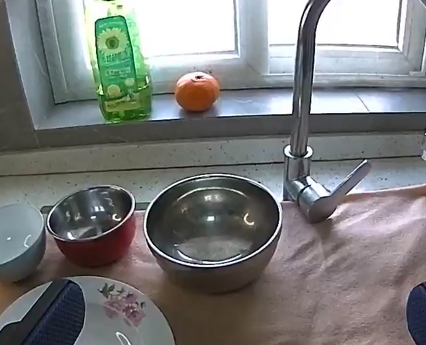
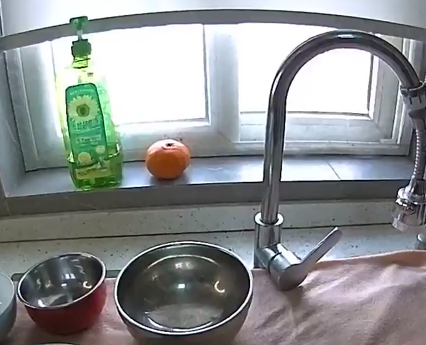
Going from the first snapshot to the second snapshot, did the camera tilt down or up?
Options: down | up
up
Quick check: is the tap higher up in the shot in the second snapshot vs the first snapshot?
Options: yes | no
no
